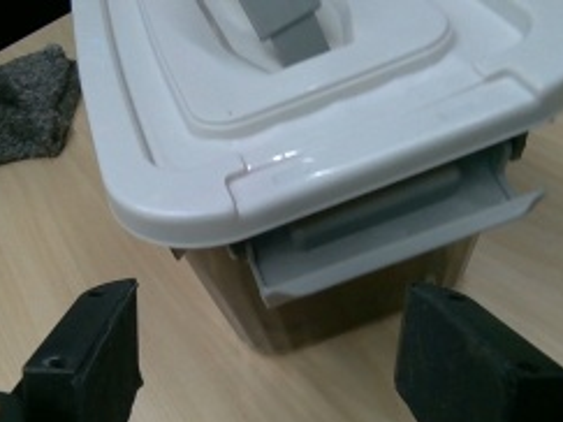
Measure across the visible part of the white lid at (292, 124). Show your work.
Physical size ≈ 14.6 cm
Opposite edges: (91, 124), (536, 124)
Size in pixels = 536 - 91 = 445 px
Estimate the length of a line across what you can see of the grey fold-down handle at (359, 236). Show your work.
Physical size ≈ 8.8 cm
Opposite edges: (256, 275), (506, 182)
Size in pixels = √((506 - 256)² + (275 - 182)²) = 267 px
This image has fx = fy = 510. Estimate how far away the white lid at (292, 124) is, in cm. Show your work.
Depth = focal length × physical size / size in pixels = 510 × 14.6 / 445 = 16.7 cm
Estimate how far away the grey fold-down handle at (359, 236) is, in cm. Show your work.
Depth = focal length × physical size / size in pixels = 510 × 8.8 / 267 = 16.8 cm
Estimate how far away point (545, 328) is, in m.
0.237
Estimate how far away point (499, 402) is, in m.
0.071
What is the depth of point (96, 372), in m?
0.074
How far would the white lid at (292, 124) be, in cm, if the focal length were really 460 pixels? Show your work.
Depth = focal length × physical size / size in pixels = 460 × 14.6 / 445 = 15.1 cm
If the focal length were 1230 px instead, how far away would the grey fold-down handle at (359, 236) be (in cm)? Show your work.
Depth = focal length × physical size / size in pixels = 1230 × 8.8 / 267 = 40.5 cm
